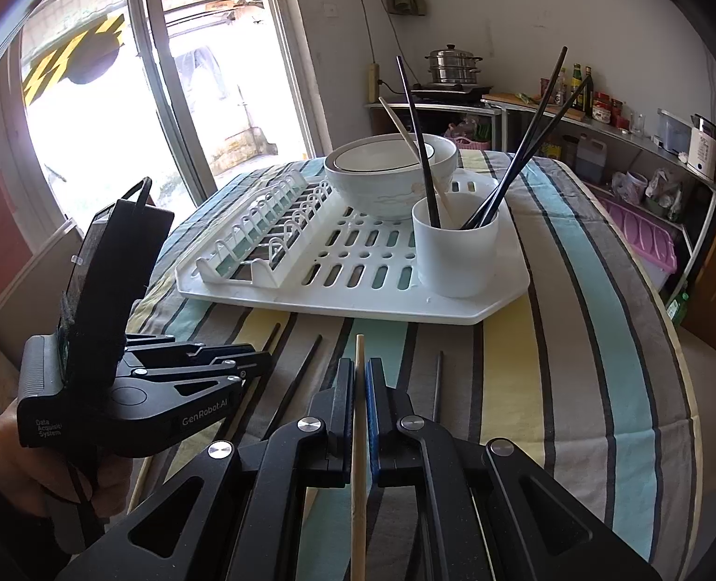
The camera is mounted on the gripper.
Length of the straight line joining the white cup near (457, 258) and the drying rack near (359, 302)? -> 0.087 meters
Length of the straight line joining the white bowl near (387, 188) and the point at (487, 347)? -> 0.170 meters
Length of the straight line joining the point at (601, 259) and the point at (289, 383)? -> 0.337 meters
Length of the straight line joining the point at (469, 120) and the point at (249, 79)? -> 2.033 meters
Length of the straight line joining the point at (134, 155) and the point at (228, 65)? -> 1.713 meters
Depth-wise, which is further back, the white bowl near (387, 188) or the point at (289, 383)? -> the white bowl near (387, 188)
